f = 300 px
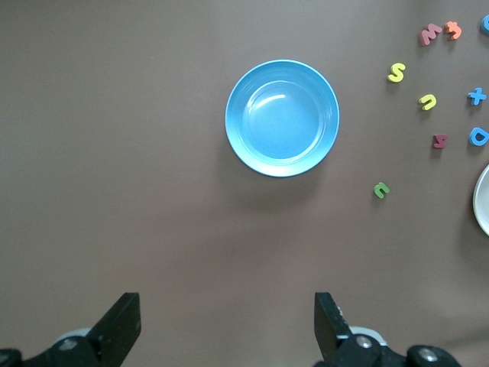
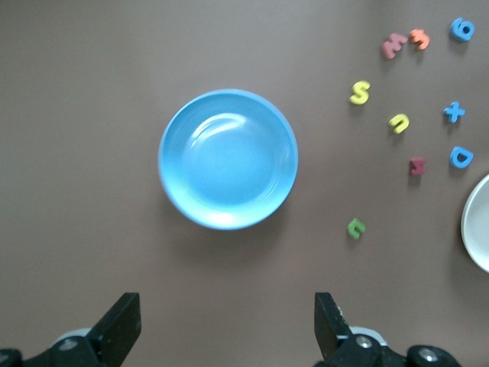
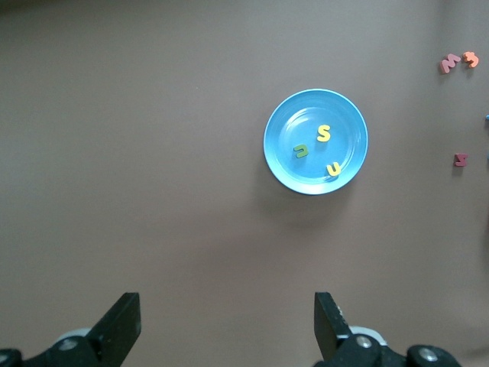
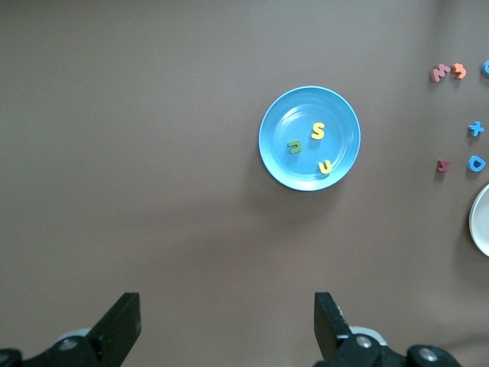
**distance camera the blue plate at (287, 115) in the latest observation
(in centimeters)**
roughly 56.8 cm

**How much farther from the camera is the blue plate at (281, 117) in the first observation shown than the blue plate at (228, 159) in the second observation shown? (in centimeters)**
8.5 cm

